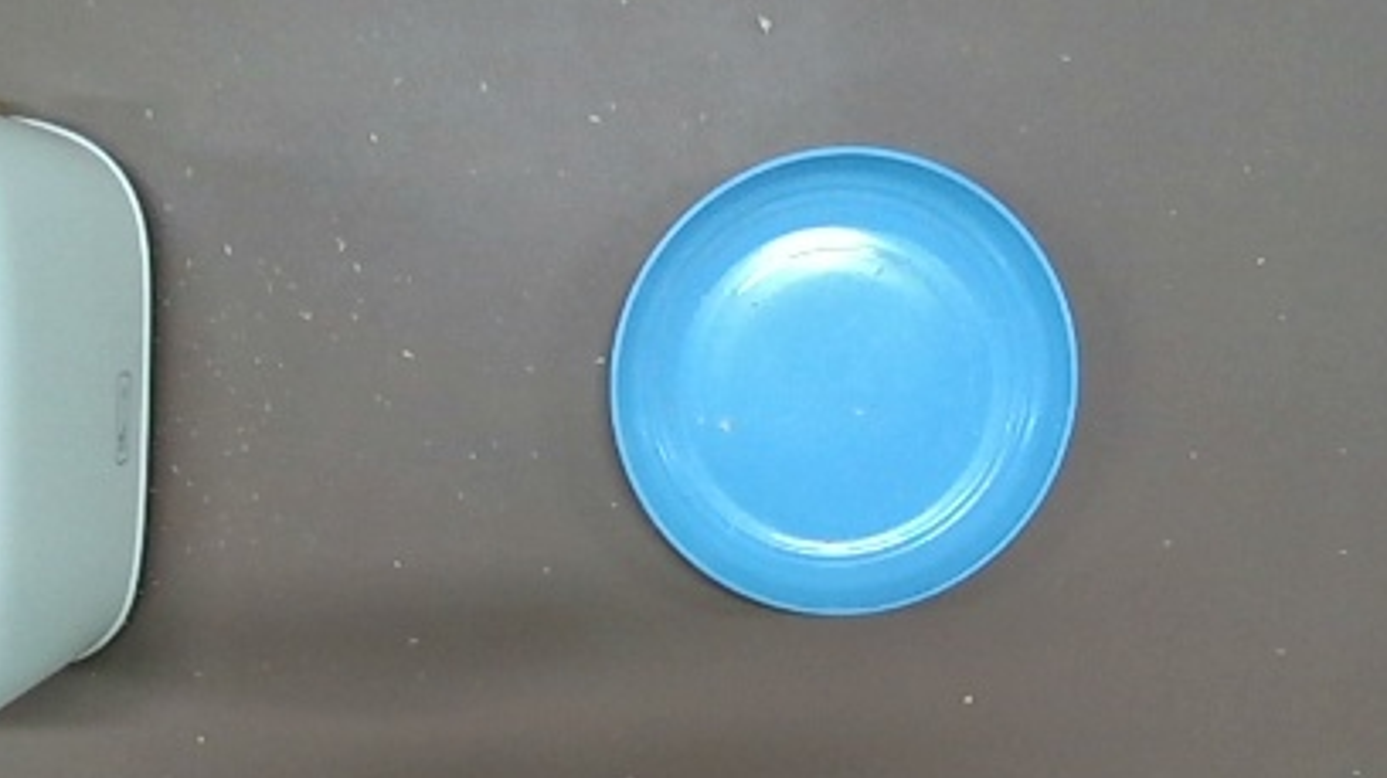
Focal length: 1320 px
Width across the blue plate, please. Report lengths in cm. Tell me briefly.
20.0 centimeters or so.
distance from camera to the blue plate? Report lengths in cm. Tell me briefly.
57.2 centimeters from the camera.
